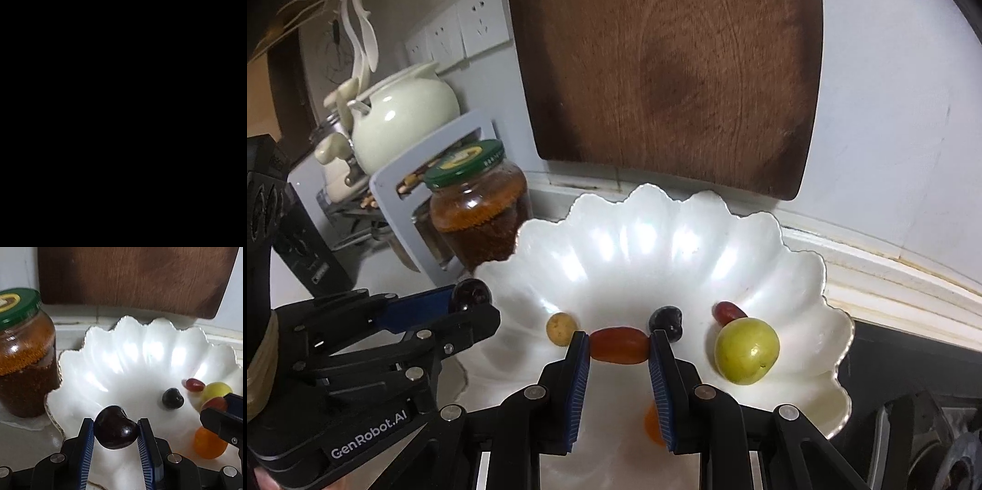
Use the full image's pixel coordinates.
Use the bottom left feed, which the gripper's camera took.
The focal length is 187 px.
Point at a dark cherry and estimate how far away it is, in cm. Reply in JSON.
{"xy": [116, 428], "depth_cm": 11.0}
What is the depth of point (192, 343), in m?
0.29
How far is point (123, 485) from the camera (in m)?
0.16
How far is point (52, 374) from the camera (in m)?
0.20
